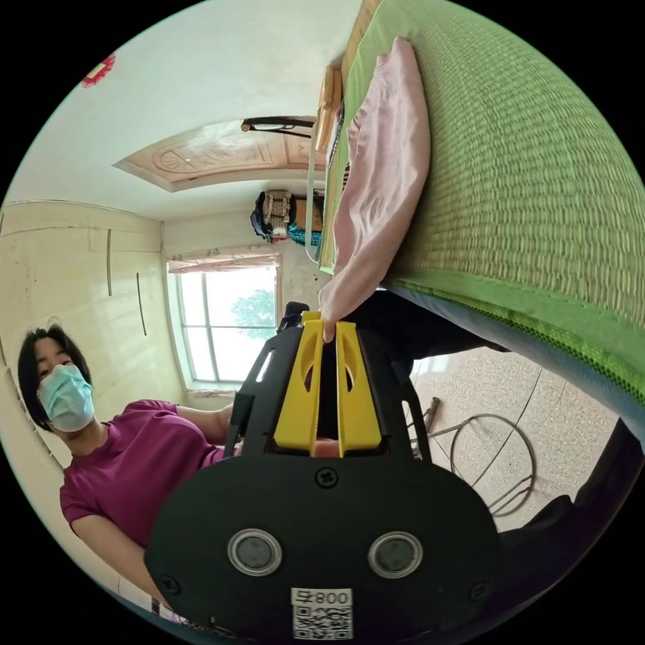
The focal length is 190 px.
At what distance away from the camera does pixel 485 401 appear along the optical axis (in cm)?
69.2

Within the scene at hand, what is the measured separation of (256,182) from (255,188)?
21.0cm

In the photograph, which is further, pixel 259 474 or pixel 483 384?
pixel 483 384

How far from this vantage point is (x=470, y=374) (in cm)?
82.5

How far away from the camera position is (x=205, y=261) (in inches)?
137.45

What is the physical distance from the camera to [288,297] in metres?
3.851

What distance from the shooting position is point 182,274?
3523 millimetres

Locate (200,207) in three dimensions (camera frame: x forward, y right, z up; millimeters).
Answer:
(2869, -2296, 2166)

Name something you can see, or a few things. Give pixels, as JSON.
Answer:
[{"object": "green mat", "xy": [533, 184]}, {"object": "looped cable", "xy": [492, 454]}, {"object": "window", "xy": [225, 322]}]

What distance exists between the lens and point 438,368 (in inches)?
43.08

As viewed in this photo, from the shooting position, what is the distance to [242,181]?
2.149m

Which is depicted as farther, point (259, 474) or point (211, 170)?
point (211, 170)

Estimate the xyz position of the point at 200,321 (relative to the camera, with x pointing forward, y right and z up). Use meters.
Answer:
(4.153, -2.939, 0.044)

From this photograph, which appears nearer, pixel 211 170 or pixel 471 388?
pixel 471 388

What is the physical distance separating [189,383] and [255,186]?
4926 mm

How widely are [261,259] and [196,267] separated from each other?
4.871 ft

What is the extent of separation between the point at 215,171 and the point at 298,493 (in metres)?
3.169

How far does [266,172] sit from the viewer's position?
2120 millimetres
